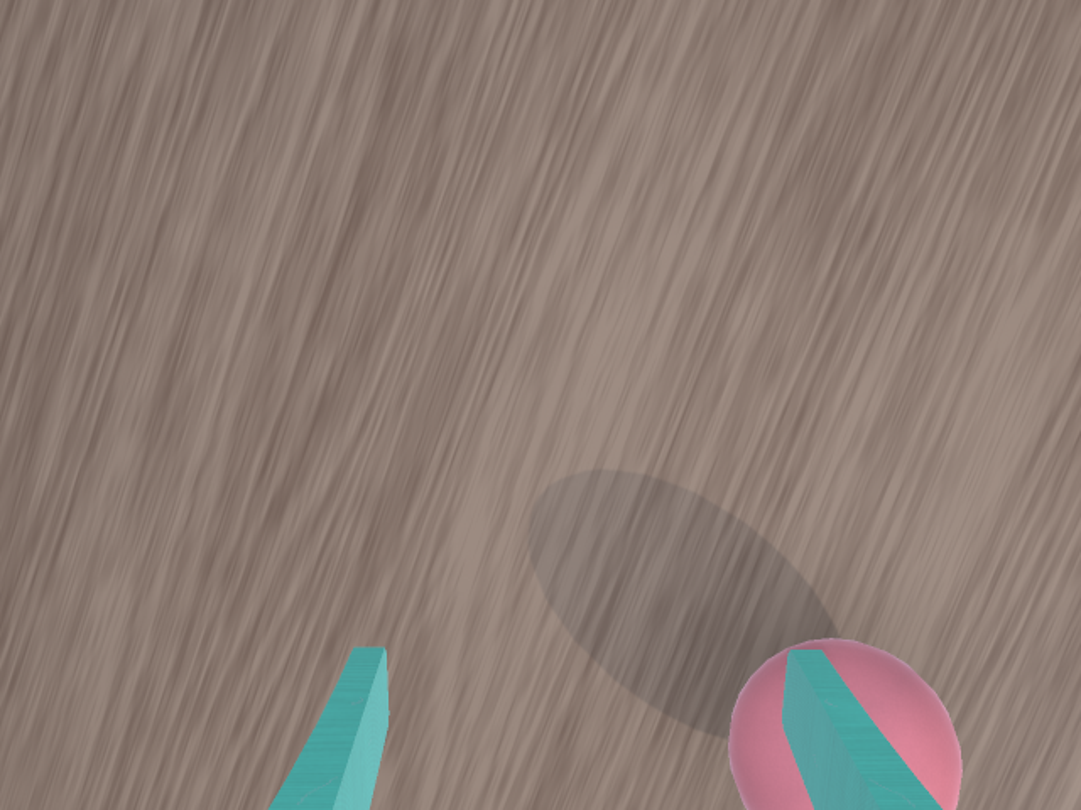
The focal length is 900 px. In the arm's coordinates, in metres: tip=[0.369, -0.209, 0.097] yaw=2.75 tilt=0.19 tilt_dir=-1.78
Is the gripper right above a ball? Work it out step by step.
Ball: at (882, 697)
Going straight down, the gripper lands at: (575, 506)
Error right in the image ≈ 0.084 m
Error up in the image ≈ -0.041 m
Image right, in the arm's axes = (cos(yaw), sin(yaw)) = (cos(2.75), sin(2.75)) = (-0.924, 0.382)
Image up, in the arm's axes = (-sin(yaw), cos(yaw)) = (-0.382, -0.924)
Move = error right × image right + error up × image up = 0.084 × (-0.924, 0.382) + (-0.041) × (-0.382, -0.924) = (-0.062, 0.070) m
New position = tip + move = (0.369, -0.209) + (-0.062, 0.070) = (0.307, -0.139) m
Length of the move = √((-0.062)² + 0.070²) = 0.094 m
Lined up (within 0.02 m)? 0.094 ≥ 0.02, so no
